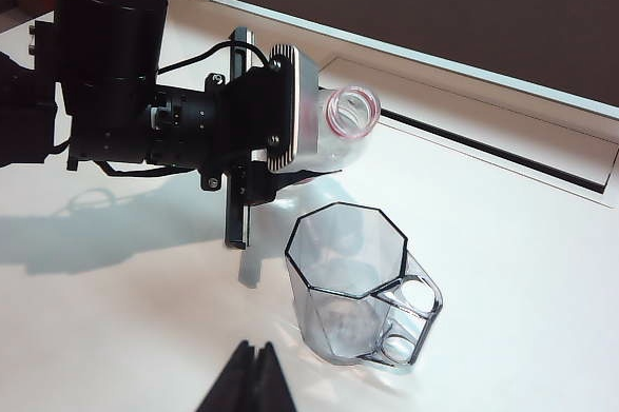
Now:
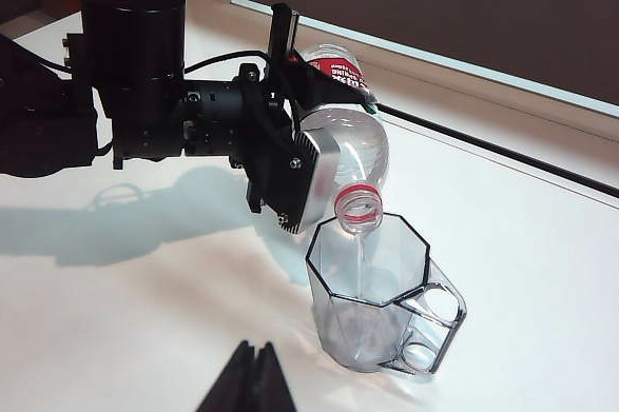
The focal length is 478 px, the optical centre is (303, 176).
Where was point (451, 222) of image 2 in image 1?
[430, 216]
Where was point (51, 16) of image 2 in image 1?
[26, 14]
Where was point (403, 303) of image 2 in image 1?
[380, 295]
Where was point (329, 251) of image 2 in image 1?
[309, 244]
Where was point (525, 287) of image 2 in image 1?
[502, 278]
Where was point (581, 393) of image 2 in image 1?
[556, 381]
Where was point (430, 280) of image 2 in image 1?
[407, 272]
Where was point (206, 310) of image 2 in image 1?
[186, 307]
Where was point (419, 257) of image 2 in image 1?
[396, 249]
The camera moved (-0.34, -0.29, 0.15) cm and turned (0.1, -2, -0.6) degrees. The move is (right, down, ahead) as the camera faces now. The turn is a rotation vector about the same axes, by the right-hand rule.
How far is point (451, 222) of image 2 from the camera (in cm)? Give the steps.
In image 1: (430, 216)
Lens distortion: small
With the camera's turn undone = (430, 216) rotated by (-0.1, 2, 0.6) degrees = (448, 219)
Disparity in x = 448 - 451 = -3 px, too small to triangulate
Estimated depth ≈ 46.7 cm
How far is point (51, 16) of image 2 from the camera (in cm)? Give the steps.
In image 1: (26, 14)
Lens distortion: small
With the camera's turn undone = (26, 14) rotated by (-0.1, 2, 0.6) degrees = (50, 15)
Disparity in x = 50 - 51 = -1 px, too small to triangulate
Estimated depth ≈ 275.7 cm
